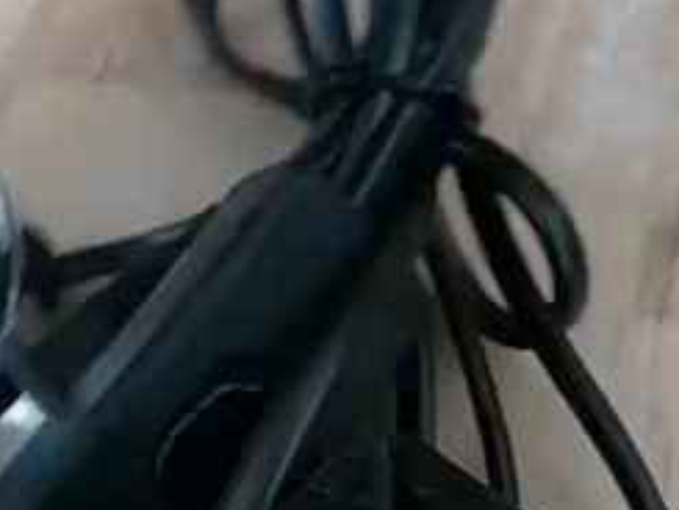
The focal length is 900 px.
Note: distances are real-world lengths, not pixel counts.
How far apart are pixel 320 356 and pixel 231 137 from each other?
0.053m

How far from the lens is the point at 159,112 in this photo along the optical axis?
151 mm

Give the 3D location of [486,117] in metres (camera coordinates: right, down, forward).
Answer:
(0.022, -0.021, 0.141)

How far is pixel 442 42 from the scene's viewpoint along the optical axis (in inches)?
5.01

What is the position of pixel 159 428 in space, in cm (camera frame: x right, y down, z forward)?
(-2.0, 1.9, 9.7)

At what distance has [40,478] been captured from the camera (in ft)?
0.301

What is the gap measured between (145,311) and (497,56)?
0.074m

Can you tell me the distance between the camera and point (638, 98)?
138 millimetres

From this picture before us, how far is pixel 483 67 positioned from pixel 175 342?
0.242ft

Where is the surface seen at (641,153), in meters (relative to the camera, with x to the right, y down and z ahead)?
(0.043, -0.014, 0.133)

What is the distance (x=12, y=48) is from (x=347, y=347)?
97 millimetres

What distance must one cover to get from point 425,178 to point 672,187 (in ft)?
0.118

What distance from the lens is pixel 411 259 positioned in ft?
0.386

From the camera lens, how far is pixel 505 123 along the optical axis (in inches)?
5.49

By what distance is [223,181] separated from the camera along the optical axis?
14.1cm

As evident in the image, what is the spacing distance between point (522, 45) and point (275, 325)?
0.230 feet

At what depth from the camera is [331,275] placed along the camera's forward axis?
0.352 feet

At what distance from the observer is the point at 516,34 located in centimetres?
14.9
